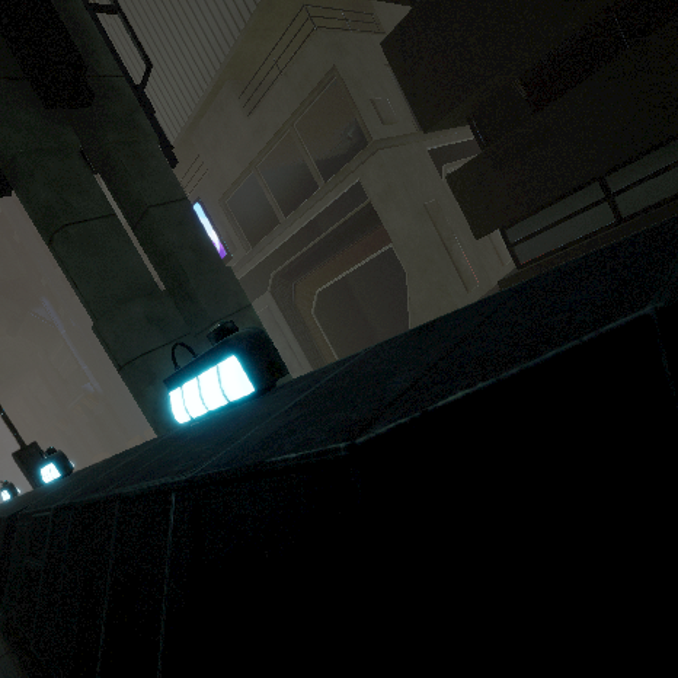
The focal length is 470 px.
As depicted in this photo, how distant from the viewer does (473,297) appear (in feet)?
56.7

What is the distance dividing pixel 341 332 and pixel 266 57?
10.3 meters

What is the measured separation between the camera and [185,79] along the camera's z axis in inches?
788

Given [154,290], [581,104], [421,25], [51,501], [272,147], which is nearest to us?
[51,501]

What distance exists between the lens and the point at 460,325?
1.62 m

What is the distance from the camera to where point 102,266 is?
18.4 ft

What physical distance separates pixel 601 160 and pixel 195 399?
28.4 ft

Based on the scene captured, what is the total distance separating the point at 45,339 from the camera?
40900mm

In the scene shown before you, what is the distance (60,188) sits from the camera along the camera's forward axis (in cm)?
559

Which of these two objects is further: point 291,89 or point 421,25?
point 291,89

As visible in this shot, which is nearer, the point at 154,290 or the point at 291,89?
the point at 154,290

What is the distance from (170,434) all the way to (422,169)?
52.4 ft

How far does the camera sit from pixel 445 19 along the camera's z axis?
9488mm

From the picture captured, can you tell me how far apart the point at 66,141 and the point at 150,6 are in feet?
59.6

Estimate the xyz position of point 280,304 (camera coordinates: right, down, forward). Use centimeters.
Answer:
(-279, -149, 2163)

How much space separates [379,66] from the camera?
699 inches

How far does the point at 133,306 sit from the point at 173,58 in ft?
61.0

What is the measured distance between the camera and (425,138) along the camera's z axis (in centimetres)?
1832

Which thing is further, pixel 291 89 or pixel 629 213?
pixel 291 89

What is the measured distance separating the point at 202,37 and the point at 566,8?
1492 cm

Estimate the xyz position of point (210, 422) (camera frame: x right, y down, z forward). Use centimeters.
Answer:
(-85, 56, 296)

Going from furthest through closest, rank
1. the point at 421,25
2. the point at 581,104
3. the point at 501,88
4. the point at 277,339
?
1. the point at 277,339
2. the point at 501,88
3. the point at 421,25
4. the point at 581,104

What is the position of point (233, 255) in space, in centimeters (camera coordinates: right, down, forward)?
(-505, -386, 2218)
